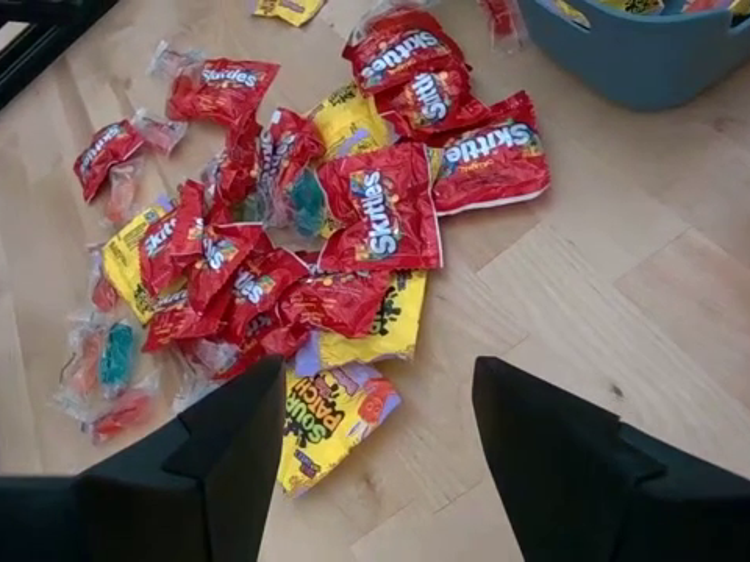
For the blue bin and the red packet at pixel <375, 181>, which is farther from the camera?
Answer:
the red packet
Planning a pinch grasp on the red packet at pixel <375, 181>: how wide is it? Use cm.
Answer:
roughly 6.4 cm
